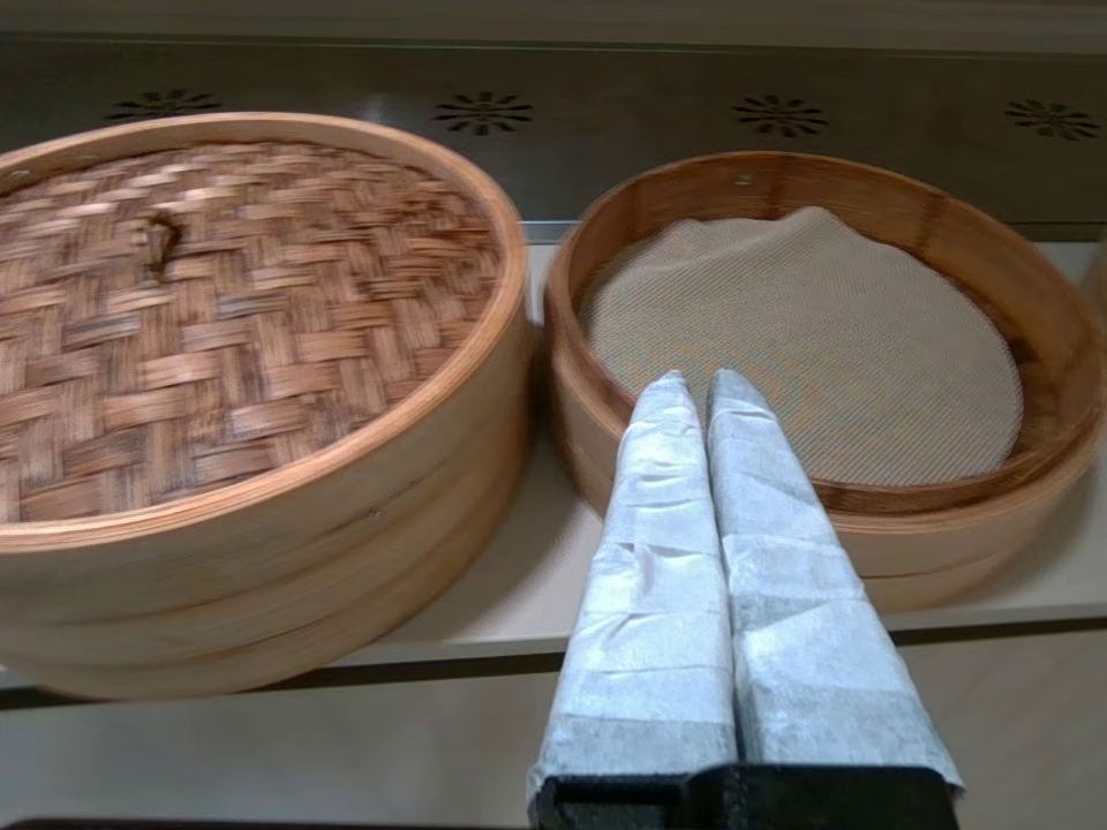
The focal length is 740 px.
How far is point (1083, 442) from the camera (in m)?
0.31
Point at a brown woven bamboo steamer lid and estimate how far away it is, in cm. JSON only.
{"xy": [737, 186], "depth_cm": 44.9}
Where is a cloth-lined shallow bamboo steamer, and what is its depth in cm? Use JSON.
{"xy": [209, 330], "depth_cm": 26.8}
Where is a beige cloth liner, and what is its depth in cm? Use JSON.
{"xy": [789, 301], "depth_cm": 41.3}
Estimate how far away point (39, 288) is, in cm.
27.9
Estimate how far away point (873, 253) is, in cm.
44.7
